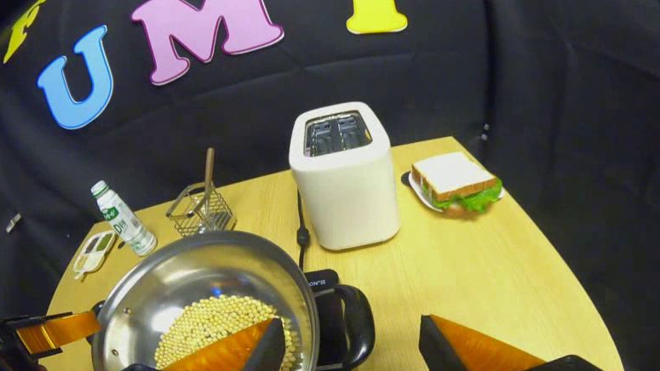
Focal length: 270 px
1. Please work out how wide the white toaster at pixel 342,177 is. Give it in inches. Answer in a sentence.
The white toaster at pixel 342,177 is roughly 4.4 in across.
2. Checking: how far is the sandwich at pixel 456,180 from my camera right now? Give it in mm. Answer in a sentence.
The sandwich at pixel 456,180 has a depth from the camera of 374 mm.
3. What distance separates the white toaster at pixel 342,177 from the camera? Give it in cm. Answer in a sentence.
Measured from the camera, the white toaster at pixel 342,177 is 29.8 cm away.
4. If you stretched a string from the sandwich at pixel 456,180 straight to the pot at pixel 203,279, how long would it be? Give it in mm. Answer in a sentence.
A straight line from the sandwich at pixel 456,180 to the pot at pixel 203,279 would be 363 mm long.
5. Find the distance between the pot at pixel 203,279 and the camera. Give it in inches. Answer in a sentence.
The camera sees the pot at pixel 203,279 at a depth of 10.5 in.
